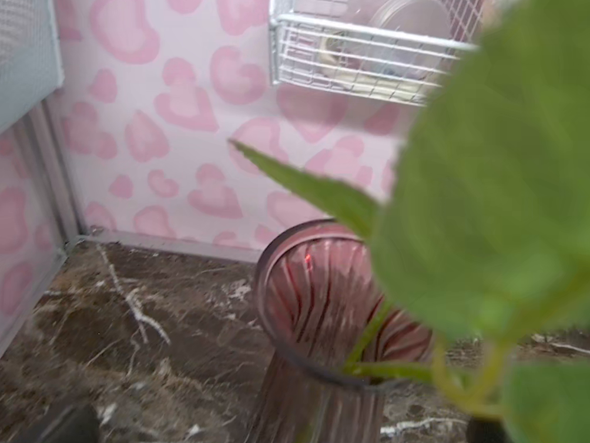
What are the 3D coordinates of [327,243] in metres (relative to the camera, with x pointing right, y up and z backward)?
(0.018, -0.012, -0.232)

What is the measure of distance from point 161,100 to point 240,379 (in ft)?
0.923

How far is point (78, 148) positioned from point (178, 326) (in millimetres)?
233

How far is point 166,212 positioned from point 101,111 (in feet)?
0.462

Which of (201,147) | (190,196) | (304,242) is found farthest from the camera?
(190,196)

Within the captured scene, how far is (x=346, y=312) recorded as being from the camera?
0.781 feet

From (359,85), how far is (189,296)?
0.310 meters

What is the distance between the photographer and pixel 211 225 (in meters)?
0.518

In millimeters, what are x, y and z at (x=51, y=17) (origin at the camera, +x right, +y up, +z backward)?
(-184, 144, -282)

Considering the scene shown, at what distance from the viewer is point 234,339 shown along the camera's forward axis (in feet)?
1.385

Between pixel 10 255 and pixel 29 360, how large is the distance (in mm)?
119

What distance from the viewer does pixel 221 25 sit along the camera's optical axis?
14.26 inches

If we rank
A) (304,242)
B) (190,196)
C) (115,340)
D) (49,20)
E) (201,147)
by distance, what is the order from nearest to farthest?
(304,242), (49,20), (115,340), (201,147), (190,196)

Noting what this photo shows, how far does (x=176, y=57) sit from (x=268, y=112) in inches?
4.16

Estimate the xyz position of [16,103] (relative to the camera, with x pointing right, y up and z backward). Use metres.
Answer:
(-0.197, 0.079, -0.268)

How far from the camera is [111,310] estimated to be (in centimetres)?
43.1

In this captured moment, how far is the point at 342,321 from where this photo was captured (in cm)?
23.8

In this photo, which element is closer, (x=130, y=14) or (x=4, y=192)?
(x=130, y=14)

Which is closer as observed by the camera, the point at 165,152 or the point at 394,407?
the point at 394,407

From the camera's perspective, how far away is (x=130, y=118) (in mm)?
430

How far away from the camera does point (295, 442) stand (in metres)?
0.242

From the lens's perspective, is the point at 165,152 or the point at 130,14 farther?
the point at 165,152

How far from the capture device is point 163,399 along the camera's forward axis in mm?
372
